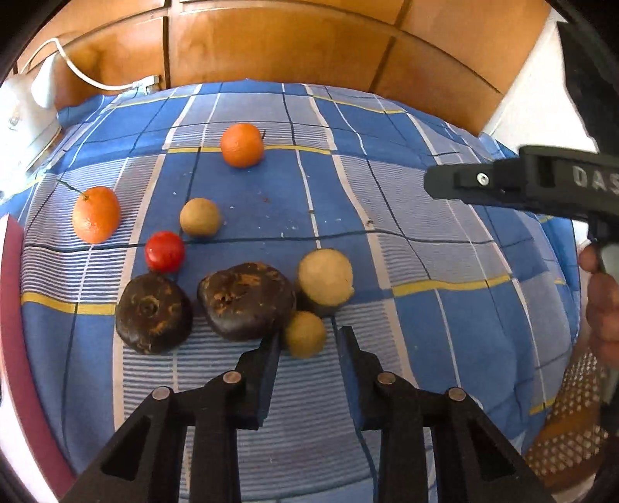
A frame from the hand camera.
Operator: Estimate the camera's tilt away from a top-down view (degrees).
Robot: 34°.
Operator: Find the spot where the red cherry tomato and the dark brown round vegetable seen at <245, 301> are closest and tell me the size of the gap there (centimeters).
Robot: 2.5cm.
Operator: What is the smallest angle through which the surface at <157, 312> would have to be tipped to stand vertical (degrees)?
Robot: 79°.
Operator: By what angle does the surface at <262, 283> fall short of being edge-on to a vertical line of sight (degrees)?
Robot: 72°.
